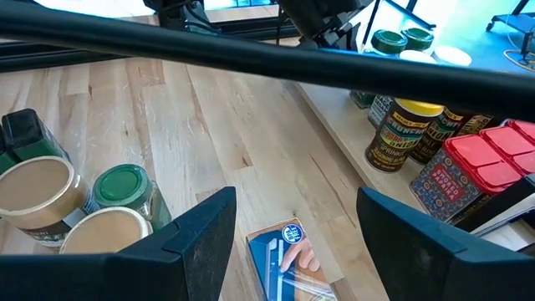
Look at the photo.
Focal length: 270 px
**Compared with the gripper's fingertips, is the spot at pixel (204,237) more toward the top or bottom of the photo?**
bottom

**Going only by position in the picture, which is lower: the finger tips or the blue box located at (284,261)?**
the blue box located at (284,261)

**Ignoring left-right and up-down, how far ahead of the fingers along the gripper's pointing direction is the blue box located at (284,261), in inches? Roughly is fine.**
4

